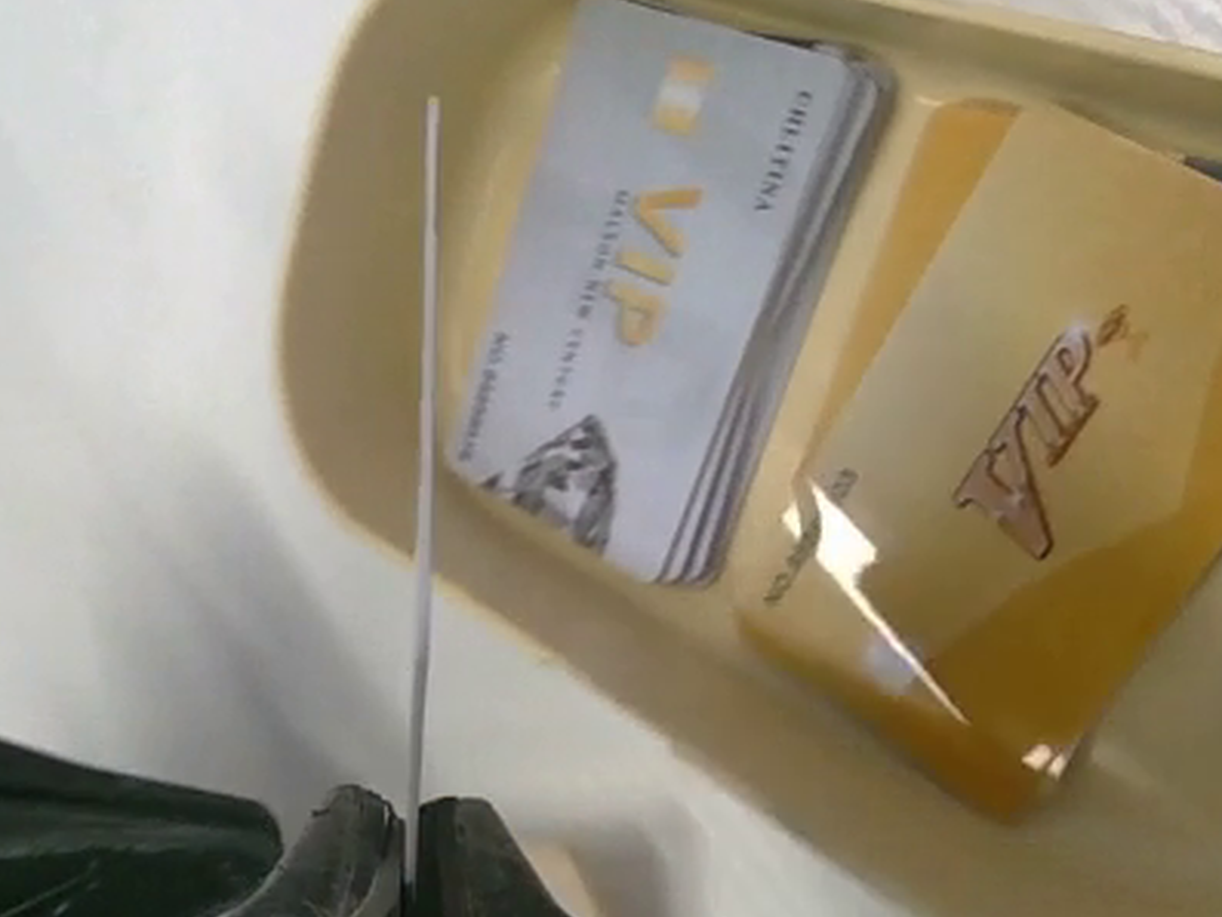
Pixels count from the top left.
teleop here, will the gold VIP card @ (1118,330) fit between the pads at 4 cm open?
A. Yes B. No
B
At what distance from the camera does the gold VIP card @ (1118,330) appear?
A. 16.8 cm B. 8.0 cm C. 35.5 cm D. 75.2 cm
A
